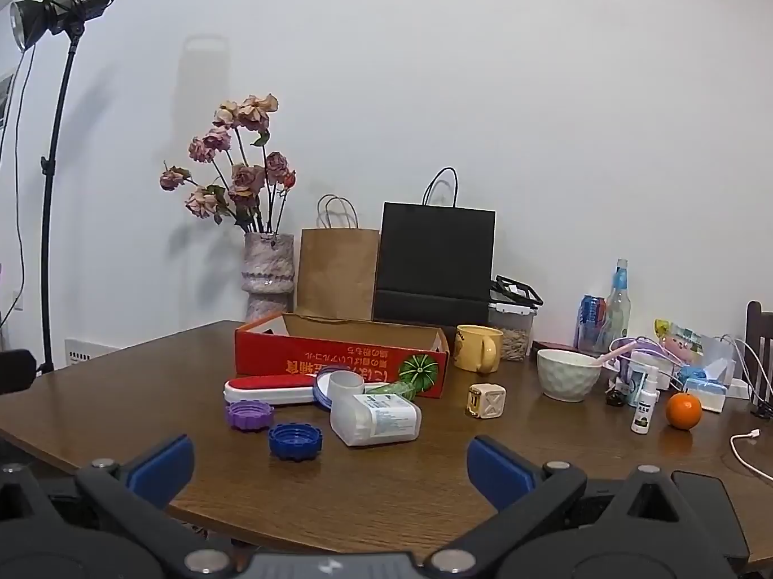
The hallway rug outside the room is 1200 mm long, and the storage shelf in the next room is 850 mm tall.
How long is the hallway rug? The hallway rug is 1200 mm long.
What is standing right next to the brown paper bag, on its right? A black bag
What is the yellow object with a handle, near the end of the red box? It is a mug.
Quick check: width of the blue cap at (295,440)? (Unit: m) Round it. ~0.05 m
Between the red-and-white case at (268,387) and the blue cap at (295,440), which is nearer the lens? the blue cap
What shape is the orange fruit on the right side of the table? It is round, like a ball.
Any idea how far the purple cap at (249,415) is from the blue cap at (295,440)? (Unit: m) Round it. ~0.08 m
